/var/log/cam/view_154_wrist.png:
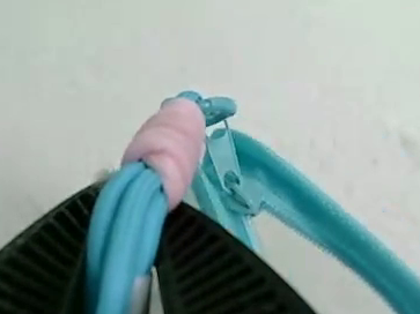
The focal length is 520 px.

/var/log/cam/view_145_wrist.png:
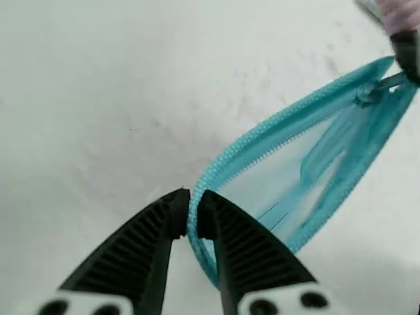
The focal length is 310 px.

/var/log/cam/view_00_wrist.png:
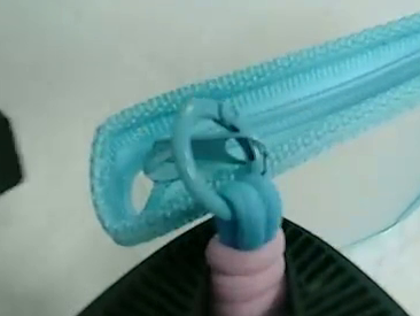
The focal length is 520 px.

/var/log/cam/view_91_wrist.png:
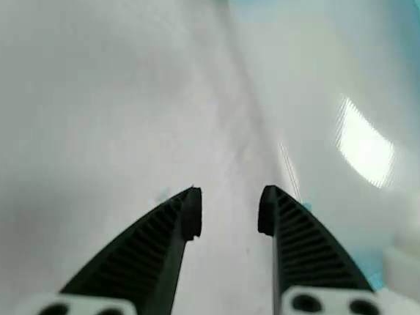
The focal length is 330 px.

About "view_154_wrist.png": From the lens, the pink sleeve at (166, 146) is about 12 cm away.
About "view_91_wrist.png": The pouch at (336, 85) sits 23 cm from the camera.
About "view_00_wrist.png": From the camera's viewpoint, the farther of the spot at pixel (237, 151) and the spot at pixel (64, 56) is the spot at pixel (64, 56).
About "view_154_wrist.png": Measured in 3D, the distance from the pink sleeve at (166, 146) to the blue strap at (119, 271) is 3 cm.
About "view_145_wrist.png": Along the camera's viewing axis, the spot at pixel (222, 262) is 9 cm out.
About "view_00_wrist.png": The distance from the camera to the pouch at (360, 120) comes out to 13 cm.
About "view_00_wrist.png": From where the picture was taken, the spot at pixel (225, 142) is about 11 cm away.
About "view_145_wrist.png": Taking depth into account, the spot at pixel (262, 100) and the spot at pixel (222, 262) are 24 cm apart.
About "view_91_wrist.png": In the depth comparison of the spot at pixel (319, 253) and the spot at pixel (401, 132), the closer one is the spot at pixel (319, 253).
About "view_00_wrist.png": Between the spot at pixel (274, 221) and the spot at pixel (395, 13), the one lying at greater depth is the spot at pixel (395, 13).
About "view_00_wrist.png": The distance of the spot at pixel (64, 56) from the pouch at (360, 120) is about 32 cm.
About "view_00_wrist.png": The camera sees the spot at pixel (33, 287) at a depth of 34 cm.
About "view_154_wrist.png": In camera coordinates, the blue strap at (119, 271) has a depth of 10 cm.
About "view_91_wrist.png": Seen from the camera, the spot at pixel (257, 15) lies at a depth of 23 cm.
